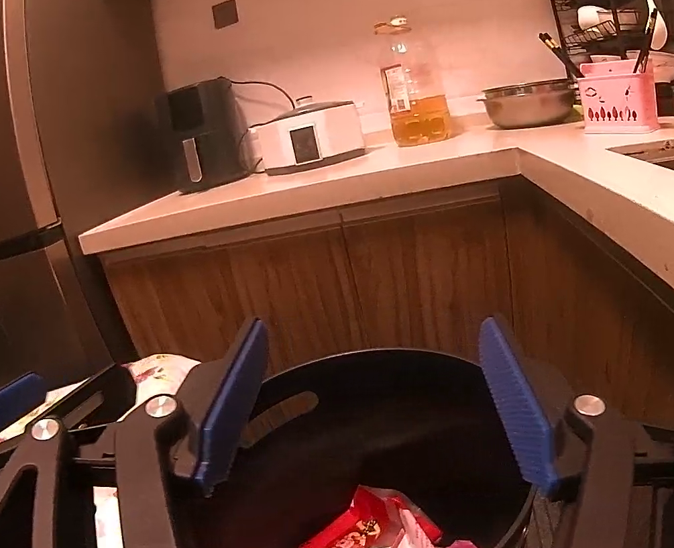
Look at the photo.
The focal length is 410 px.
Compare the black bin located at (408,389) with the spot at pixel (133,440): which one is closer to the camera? The spot at pixel (133,440)
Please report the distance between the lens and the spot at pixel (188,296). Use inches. 35.0 in
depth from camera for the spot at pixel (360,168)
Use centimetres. 77.9 cm
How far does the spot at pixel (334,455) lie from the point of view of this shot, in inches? 14.0 in
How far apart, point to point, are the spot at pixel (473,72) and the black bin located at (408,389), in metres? 1.087 m
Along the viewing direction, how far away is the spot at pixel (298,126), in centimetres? 93.4 cm
